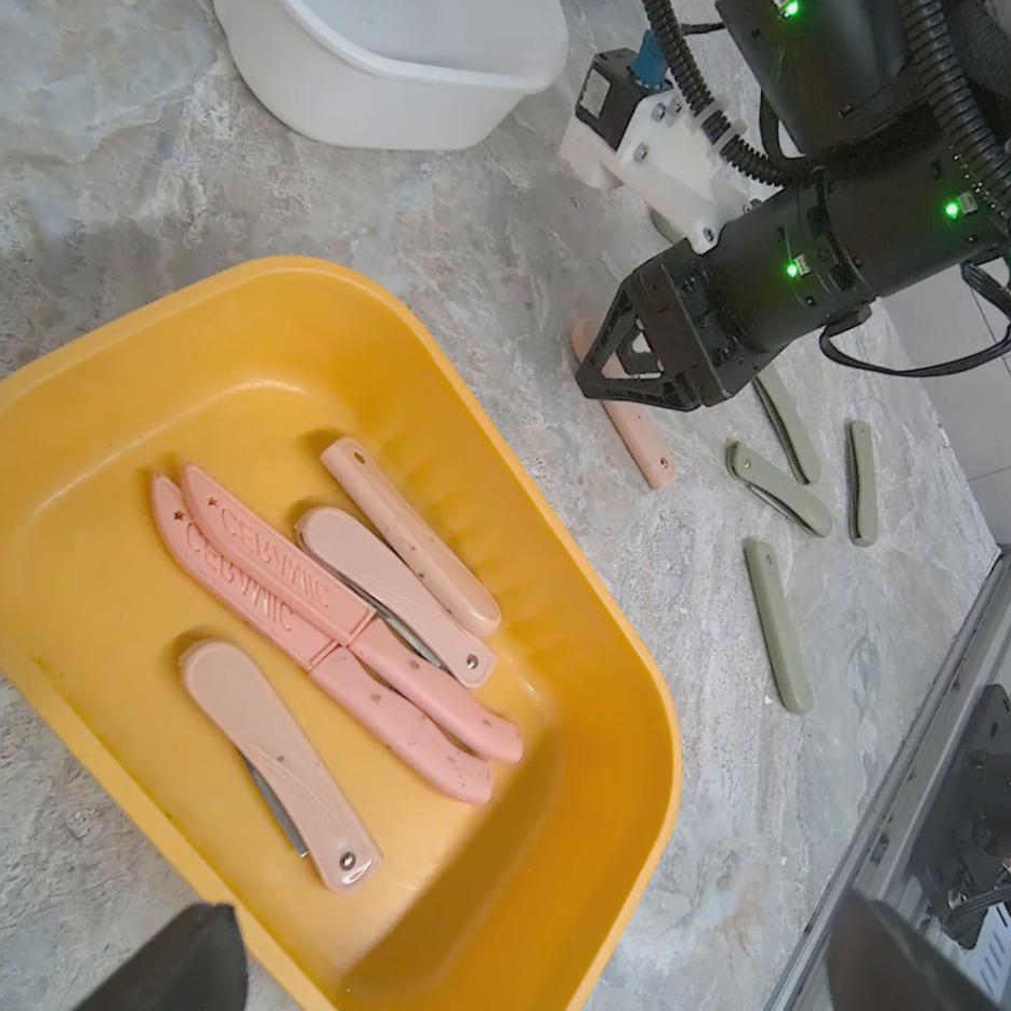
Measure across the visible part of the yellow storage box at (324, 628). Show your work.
True size ≈ 23.9 cm
Endpoints: (75, 341), (609, 956)
Apparent size = √((609 - 75)² + (956 - 341)²) = 814 px
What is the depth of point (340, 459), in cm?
28.2
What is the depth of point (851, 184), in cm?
26.6
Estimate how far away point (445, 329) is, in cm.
35.0
